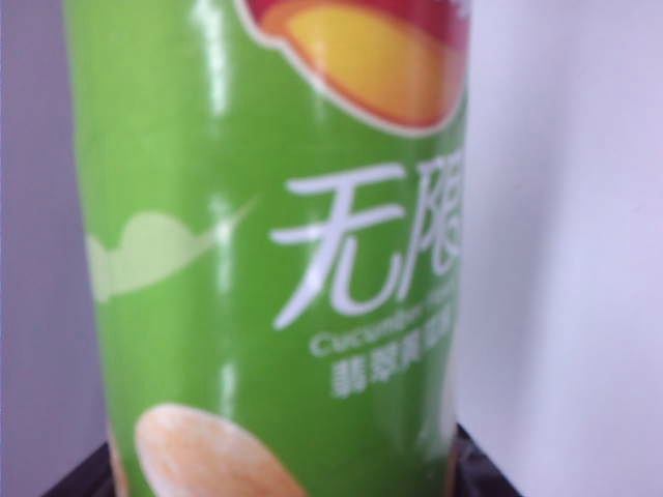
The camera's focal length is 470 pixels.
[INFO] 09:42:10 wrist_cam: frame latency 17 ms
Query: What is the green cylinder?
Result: It's a canister of cucumber-flavoured potato chips.
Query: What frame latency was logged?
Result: 17 ms
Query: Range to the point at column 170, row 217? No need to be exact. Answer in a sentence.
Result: The z-distance from the camera to the point at column 170, row 217 is 6 centimetres.
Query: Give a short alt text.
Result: Green cucumber-flavour chip can, close up
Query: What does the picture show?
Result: A close-up of a green cylindrical snack can with white Chinese lettering, in front of a pale background.
